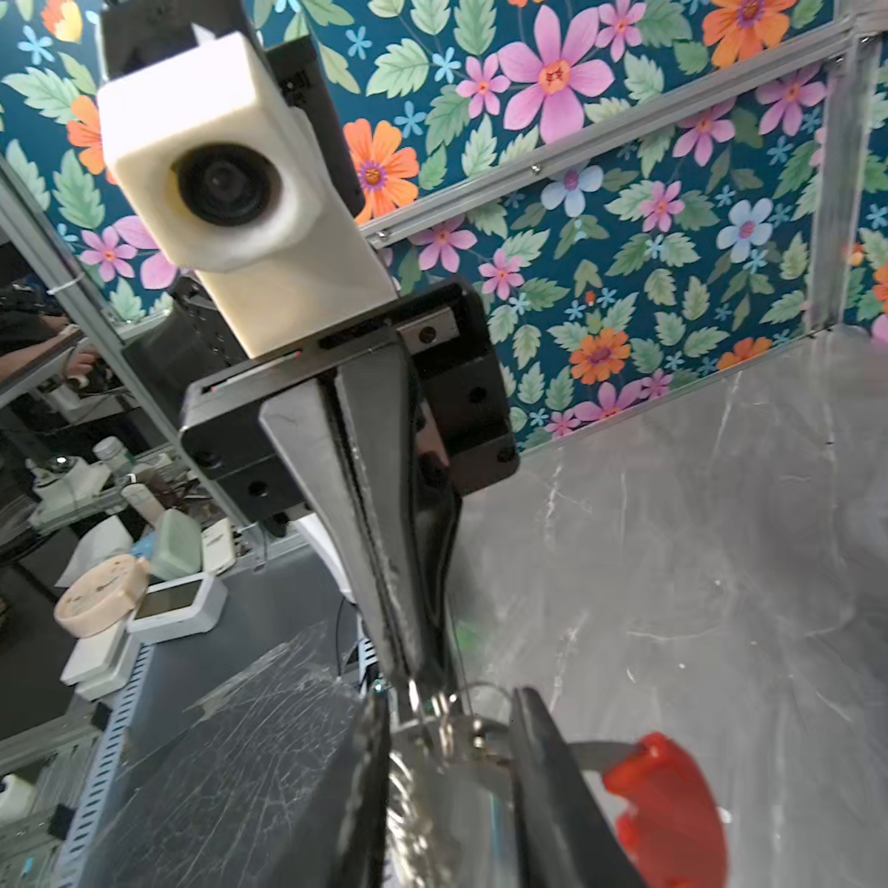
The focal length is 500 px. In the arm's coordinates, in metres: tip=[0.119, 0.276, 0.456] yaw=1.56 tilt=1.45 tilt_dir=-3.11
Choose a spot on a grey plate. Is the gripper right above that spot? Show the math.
Grey plate: pixel (456, 815)
Spot straight below the gripper: below the picture
Error right in the picture ~ 0.007 m
Error up in the picture ~ -0.023 m (measured in the arm's xy plane; from this camera angle, the point appears above the landing spot)
Picture right, in the arm's axes = (cos(yaw), sin(yaw)) = (cos(1.56), sin(1.56)) = (0.011, 1.000)
Picture up, in the arm's axes = (-sin(yaw), cos(yaw)) = (-1.000, 0.011)
Move = error right * picture right + error up * picture up = 0.007 * (0.011, 1.000) + (-0.023) * (-1.000, 0.011) = (0.023, 0.007) m
Goal = tip + move = (0.119, 0.276) + (0.023, 0.007) = (0.142, 0.283) m
Distance to move = sqrt(0.023**2 + 0.007**2) = 0.024 m
Lined up (within 0.02 m)? 0.024 >= 0.02, so no
